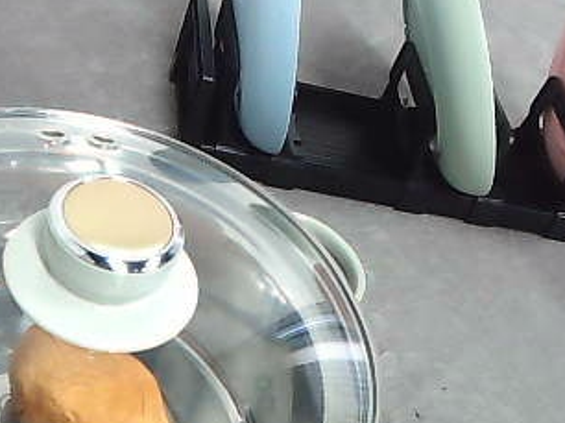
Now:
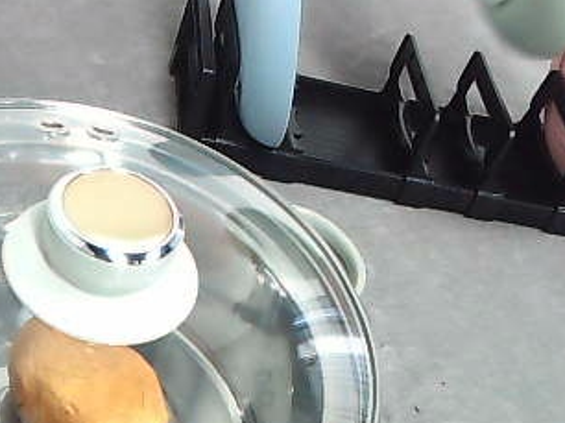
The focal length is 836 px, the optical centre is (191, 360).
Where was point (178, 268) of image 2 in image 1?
[178, 276]
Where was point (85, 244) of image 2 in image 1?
[86, 252]
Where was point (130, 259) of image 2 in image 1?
[130, 267]
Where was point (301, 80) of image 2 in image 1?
[301, 87]
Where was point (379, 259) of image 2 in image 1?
[379, 265]
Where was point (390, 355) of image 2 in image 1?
[390, 361]
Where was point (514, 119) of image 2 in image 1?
[513, 124]
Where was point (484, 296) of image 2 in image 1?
[484, 301]
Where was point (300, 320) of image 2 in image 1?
[300, 326]
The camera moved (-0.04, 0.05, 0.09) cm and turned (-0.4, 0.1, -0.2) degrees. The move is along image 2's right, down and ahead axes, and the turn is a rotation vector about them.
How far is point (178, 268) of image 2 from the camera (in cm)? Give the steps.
Match in image 1: (178, 276)
Lens distortion: small
Corrected for the turn = (178, 276) rotated by (0.4, -0.1, 0.2) degrees = (177, 270)
Disparity in y = 270 - 268 = 2 px, too small to triangulate
Depth by eye ≈ 30.1 cm
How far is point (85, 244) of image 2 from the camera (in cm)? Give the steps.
Match in image 1: (86, 252)
Lens distortion: small
Corrected for the turn = (86, 252) rotated by (0.4, -0.1, 0.2) degrees = (85, 246)
Disparity in y = 246 - 244 = 2 px, too small to triangulate
Depth by eye ≈ 27.3 cm
